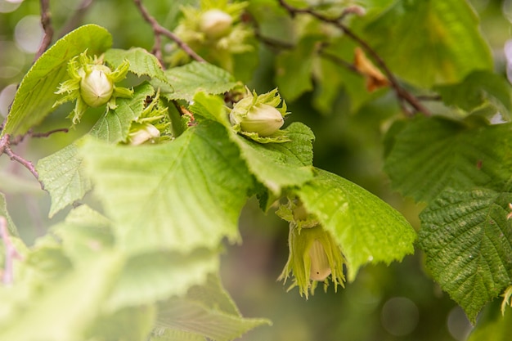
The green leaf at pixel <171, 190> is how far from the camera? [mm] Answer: 276
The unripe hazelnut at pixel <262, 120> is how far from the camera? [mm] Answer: 322
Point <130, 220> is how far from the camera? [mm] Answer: 257
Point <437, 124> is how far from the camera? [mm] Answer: 418
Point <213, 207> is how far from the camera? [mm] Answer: 279
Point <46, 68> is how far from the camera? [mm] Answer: 326
